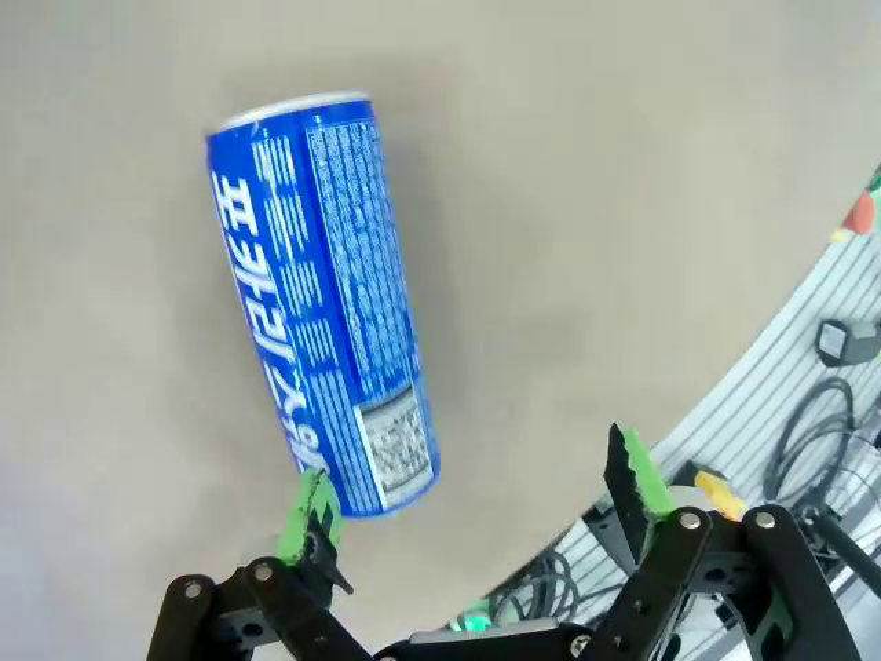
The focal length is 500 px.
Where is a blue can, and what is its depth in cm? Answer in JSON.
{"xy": [324, 296], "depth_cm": 13.2}
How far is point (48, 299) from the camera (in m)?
0.16
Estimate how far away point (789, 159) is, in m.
0.21
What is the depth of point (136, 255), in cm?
16.2
